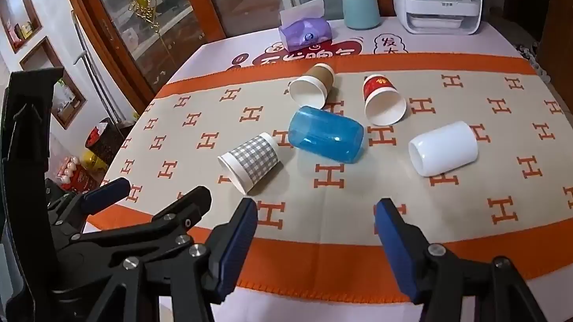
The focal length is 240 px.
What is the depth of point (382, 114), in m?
0.403
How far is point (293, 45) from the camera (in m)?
0.633
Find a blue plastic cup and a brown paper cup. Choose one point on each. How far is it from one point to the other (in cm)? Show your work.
Blue plastic cup: pixel (320, 132), depth ~ 36.2 cm
Brown paper cup: pixel (309, 89), depth ~ 44.6 cm
Difference in the image plane ~ 8.5 cm
Depth difference = 44.6 - 36.2 = 8.4 cm
Total distance = sqrt(difference in the image plane**2 + depth difference**2) = sqrt(8.5**2 + 8.4**2) = 12.0 cm
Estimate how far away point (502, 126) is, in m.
0.349
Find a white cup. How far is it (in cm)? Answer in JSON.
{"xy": [441, 150], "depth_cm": 29.6}
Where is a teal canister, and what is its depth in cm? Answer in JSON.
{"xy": [359, 4], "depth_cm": 60.8}
